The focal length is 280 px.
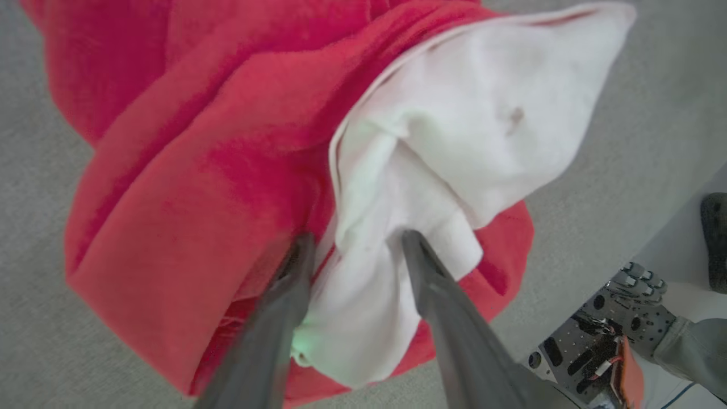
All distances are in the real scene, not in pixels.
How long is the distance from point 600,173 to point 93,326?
0.31 m

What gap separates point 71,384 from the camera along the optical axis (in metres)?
0.13

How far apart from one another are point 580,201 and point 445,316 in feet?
0.55

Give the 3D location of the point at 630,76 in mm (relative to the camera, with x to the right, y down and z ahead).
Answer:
(183, -83, 180)

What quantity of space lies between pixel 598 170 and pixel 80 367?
326 mm

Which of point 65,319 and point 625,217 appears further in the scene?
point 625,217

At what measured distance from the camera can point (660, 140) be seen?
0.19m

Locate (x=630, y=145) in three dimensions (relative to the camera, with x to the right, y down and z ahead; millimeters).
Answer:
(187, -36, 186)

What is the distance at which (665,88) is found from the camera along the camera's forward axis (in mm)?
189

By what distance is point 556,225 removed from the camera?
0.18 meters

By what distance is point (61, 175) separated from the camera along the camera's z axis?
0.403 ft

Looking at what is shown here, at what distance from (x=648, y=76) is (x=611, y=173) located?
0.246ft

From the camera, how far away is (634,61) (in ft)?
0.59

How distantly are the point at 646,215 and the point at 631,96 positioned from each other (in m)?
0.09

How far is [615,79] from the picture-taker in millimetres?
177

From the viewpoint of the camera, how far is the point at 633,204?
0.19m

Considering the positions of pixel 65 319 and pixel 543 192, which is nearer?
pixel 65 319

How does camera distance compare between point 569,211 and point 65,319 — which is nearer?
point 65,319

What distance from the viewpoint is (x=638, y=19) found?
177 millimetres

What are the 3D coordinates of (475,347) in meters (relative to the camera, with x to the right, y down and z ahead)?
(0.026, 0.034, 0.063)

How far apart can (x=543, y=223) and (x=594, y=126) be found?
7.3cm
